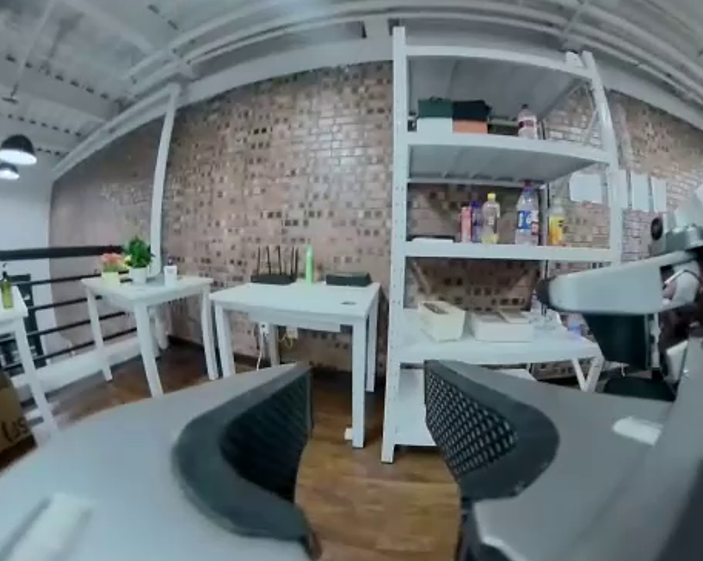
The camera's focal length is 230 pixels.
* **shallower of pixel [506, 206] and pixel [189, 162]:** pixel [506, 206]
* **shallower of pixel [213, 191] and pixel [413, 280]:** pixel [413, 280]
* **pixel [382, 151] observed depth:** 1.4 meters
* **pixel [337, 145] depth (from camera):** 1.4 meters
